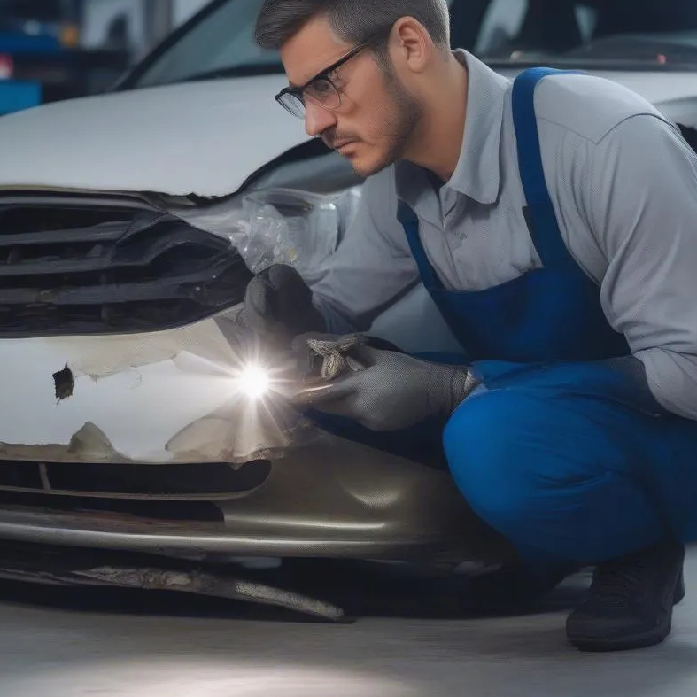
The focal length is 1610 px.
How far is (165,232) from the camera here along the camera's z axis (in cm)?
250

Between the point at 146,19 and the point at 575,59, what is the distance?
8365 mm

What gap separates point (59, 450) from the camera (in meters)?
2.52

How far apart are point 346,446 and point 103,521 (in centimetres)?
42

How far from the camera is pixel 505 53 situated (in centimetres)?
343

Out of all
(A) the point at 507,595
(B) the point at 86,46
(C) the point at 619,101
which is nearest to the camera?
(C) the point at 619,101

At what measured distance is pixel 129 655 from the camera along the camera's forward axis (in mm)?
2399

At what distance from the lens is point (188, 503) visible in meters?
2.57

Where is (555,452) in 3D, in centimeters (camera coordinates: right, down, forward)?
(30, 15, 231)

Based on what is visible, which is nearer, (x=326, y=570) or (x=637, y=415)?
(x=637, y=415)

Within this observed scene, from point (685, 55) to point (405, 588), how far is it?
1.20m

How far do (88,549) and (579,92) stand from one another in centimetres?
110

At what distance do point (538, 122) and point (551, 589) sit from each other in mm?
894

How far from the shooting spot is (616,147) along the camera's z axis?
2.28 metres

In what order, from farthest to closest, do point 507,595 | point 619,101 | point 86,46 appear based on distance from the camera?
point 86,46, point 507,595, point 619,101

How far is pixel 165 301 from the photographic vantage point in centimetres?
250

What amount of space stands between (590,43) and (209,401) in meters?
1.38

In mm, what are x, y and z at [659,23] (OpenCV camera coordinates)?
(698, -730, 3613)

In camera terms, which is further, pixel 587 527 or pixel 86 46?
pixel 86 46

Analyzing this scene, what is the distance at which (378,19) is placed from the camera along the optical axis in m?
2.38

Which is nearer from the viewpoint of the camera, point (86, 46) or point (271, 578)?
point (271, 578)

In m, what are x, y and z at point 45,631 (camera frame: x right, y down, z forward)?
(-0.48, 0.45, 2.56)

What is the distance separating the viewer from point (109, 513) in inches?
102
